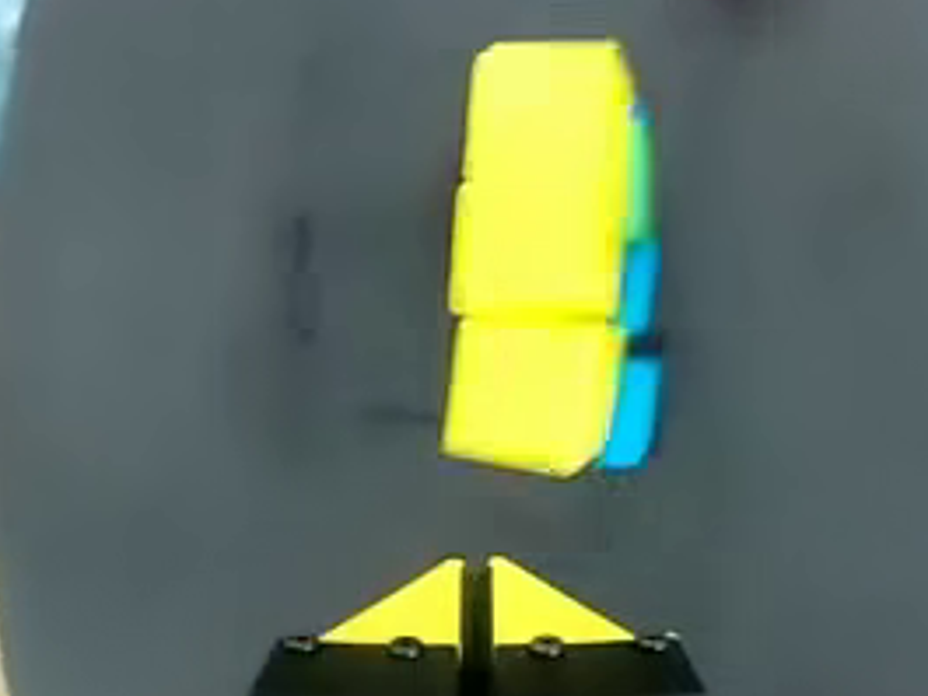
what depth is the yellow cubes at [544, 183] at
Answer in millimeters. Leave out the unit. 156
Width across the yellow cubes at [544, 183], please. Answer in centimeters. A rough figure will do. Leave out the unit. 4
